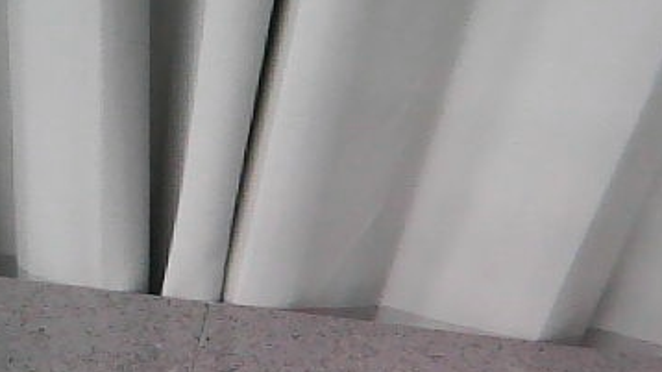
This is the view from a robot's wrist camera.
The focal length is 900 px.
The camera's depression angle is 35 degrees.
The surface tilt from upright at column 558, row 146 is 1 degree.
